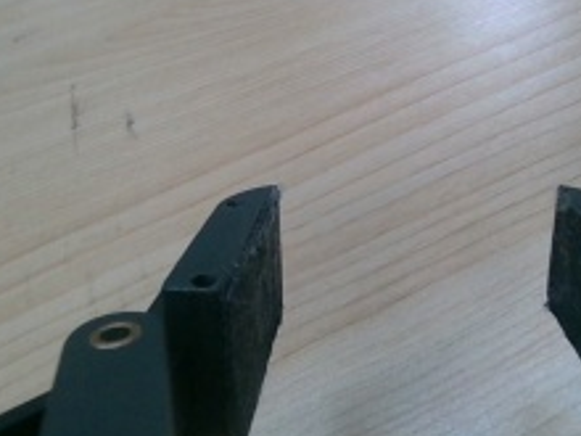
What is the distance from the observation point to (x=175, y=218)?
0.620 feet

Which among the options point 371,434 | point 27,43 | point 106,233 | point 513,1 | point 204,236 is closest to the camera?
point 204,236

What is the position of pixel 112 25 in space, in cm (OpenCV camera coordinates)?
(-8.1, -8.8, 27.0)

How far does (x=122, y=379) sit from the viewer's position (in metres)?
0.063

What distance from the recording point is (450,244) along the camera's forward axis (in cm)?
15.7

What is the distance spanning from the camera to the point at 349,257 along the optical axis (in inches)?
6.43

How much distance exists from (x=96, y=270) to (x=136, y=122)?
65mm

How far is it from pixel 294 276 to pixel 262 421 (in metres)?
0.040

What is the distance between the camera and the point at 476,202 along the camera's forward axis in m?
0.163

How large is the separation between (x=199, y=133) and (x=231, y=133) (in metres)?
0.012

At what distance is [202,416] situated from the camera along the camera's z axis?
0.078m

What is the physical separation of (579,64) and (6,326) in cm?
20.1

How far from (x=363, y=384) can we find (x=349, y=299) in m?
0.024

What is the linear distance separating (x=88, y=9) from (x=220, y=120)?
0.392 ft

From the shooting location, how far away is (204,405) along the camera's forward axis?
0.078 metres

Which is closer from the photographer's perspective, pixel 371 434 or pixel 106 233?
pixel 371 434

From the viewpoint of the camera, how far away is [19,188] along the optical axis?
0.708 feet

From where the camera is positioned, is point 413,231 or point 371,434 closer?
point 371,434

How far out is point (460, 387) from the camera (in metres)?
0.133

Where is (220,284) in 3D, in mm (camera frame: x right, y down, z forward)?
(-9, 8, 74)

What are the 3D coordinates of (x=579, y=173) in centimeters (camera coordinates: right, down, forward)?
(8.5, -1.3, 16.0)

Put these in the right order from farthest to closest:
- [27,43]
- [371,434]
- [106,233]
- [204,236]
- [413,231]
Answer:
[27,43] > [106,233] > [413,231] > [371,434] > [204,236]

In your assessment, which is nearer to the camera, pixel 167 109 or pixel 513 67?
pixel 513 67
